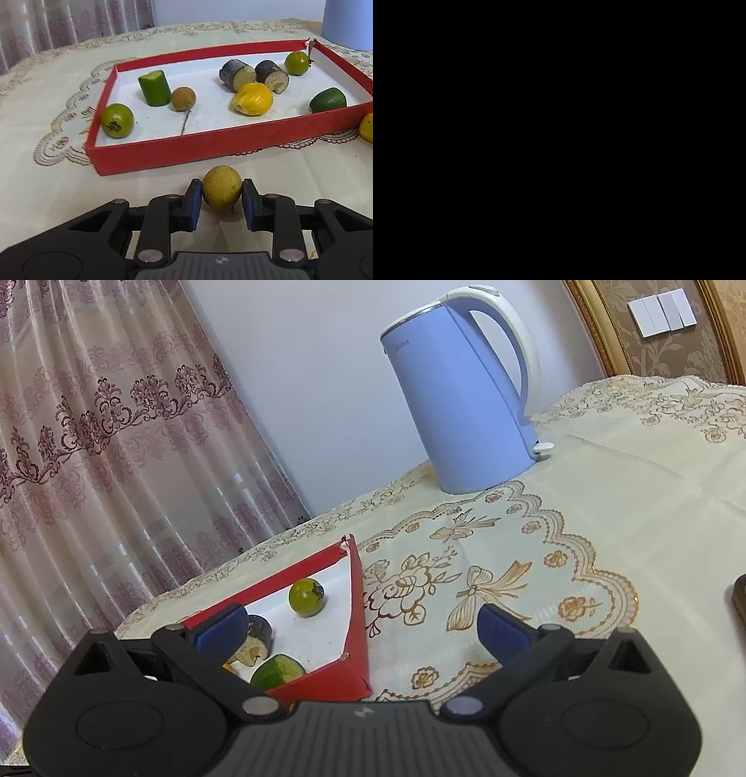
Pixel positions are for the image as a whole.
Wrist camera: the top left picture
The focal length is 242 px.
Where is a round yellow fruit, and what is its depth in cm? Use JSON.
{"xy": [221, 187], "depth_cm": 13.6}
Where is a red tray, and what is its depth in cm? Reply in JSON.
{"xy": [190, 144], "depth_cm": 19.3}
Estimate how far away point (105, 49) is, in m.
0.489
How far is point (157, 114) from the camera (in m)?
0.267
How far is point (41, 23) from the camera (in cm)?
70.0
